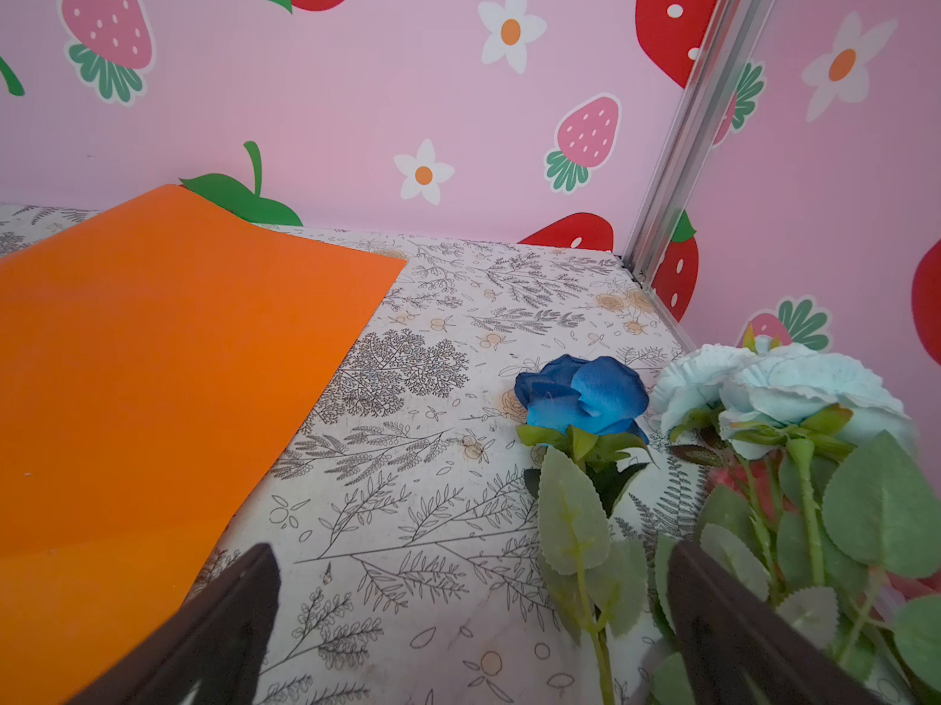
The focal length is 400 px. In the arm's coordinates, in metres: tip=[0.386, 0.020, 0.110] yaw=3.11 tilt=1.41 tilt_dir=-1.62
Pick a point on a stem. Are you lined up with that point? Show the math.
Stem: at (799, 448)
Where the gripper would land, going straight down: (436, 704)
Error right in the image ≈ 0.165 m
Error up in the image ≈ 0.078 m
Image right, in the arm's axes = (cos(yaw), sin(yaw)) = (cos(3.11), sin(3.11)) = (-1.000, 0.032)
Image up, in the arm's axes = (-sin(yaw), cos(yaw)) = (-0.032, -1.000)
Move = error right × image right + error up × image up = 0.165 × (-1.000, 0.032) + 0.078 × (-0.032, -1.000) = (-0.167, -0.073) m
New position = tip + move = (0.386, 0.020) + (-0.167, -0.073) = (0.219, -0.053) m
Distance to move = √((-0.167)² + (-0.073)²) = 0.182 m
Lined up (within 0.02 m)? 0.182 ≥ 0.02, so no
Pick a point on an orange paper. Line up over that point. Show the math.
Orange paper: at (125, 361)
Where the gripper would land, going straight down: (436, 704)
Error right in the image ≈ -0.206 m
Error up in the image ≈ 0.150 m
Image right, in the arm's axes = (cos(yaw), sin(yaw)) = (cos(3.11), sin(3.11)) = (-1.000, 0.032)
Image up, in the arm's axes = (-sin(yaw), cos(yaw)) = (-0.032, -1.000)
Move = error right × image right + error up × image up = -0.206 × (-1.000, 0.032) + 0.150 × (-0.032, -1.000) = (0.201, -0.157) m
New position = tip + move = (0.386, 0.020) + (0.201, -0.157) = (0.587, -0.137) m
Distance to move = √(0.201² + (-0.157)²) = 0.255 m
Lined up before the move (within 0.02 m)? 0.255 ≥ 0.02, so no
